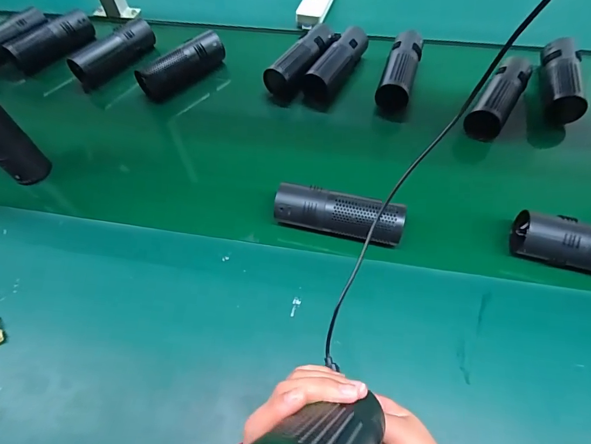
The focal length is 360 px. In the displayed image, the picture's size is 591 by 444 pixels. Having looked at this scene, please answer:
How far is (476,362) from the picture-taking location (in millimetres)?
384

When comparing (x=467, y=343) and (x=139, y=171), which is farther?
(x=139, y=171)

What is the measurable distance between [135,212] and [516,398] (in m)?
0.713

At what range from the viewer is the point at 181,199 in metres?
0.825

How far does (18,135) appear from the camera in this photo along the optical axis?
0.507 m

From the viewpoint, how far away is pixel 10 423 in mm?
360

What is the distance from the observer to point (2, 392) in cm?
37.4

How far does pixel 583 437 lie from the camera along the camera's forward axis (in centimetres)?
34.5

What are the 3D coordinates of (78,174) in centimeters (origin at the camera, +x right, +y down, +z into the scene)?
(-37.7, -8.3, 62.5)

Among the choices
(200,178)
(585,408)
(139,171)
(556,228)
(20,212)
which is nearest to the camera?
(585,408)

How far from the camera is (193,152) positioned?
2.609 feet

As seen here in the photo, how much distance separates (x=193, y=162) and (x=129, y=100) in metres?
0.181

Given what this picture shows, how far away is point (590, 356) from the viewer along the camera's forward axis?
0.389 m

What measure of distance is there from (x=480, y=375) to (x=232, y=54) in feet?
2.254

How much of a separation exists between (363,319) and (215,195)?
558 mm

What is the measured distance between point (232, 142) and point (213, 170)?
80 mm

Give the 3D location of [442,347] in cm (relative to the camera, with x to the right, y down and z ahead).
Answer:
(16.0, 13.5, 39.0)

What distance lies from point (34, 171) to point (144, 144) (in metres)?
0.214

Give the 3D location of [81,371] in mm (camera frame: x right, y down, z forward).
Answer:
(-233, 162, 392)

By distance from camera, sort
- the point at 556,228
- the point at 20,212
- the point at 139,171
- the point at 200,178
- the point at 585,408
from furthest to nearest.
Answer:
the point at 200,178, the point at 139,171, the point at 20,212, the point at 556,228, the point at 585,408

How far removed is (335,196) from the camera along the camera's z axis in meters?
0.453

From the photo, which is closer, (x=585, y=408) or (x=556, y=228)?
(x=585, y=408)
